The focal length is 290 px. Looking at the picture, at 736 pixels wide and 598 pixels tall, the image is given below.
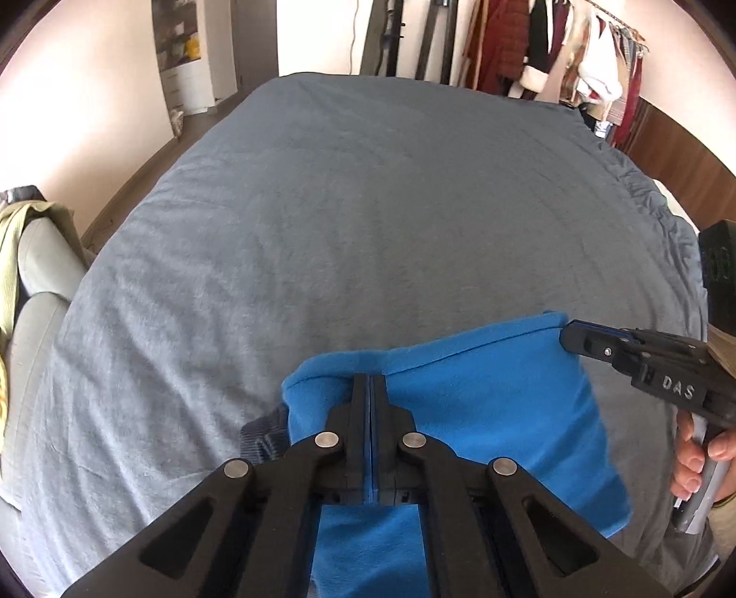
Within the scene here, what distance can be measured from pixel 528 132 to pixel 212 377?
3.486ft

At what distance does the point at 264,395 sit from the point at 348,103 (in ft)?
2.68

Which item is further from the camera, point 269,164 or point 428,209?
point 269,164

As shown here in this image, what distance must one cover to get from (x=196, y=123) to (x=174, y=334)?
293.7cm

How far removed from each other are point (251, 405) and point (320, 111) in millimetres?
748

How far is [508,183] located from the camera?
1.671 ft

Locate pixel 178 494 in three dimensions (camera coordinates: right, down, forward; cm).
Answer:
(-17.4, 17.7, 18.0)

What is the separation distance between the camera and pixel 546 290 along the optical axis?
1.147ft

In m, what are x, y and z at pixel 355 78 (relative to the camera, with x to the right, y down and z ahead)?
(-0.052, -0.906, 0.945)

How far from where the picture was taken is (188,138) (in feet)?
6.26

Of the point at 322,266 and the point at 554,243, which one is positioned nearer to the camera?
the point at 322,266

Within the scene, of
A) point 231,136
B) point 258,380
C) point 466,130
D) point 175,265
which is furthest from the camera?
point 466,130

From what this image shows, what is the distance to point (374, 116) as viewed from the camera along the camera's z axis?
2.165 ft

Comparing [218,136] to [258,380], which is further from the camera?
[218,136]

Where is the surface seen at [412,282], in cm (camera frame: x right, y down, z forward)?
(5.2, -2.0, 34.0)

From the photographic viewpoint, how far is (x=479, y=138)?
63.6 cm

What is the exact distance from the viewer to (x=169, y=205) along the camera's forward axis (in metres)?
0.41

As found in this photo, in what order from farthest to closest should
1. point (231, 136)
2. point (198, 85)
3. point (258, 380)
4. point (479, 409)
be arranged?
point (198, 85) > point (231, 136) > point (258, 380) > point (479, 409)

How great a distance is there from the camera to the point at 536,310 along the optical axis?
0.33 m

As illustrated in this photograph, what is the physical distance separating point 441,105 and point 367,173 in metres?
0.56

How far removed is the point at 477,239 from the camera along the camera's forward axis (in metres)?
0.39

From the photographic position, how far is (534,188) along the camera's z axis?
515mm

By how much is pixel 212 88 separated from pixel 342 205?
2912 mm
